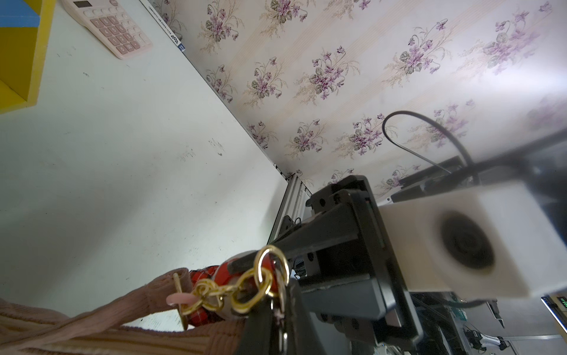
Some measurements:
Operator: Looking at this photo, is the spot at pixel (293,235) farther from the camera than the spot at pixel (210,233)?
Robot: no
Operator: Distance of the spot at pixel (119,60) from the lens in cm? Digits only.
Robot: 41.8
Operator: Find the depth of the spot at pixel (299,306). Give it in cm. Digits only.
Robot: 7.5
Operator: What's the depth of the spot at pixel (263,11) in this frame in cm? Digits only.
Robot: 58.3
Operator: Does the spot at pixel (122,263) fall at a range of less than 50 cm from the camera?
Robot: yes
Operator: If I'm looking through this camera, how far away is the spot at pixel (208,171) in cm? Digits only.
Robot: 47.4
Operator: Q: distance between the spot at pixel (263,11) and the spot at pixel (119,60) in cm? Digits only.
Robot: 40.1
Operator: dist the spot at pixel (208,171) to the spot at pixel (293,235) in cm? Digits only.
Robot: 39.8
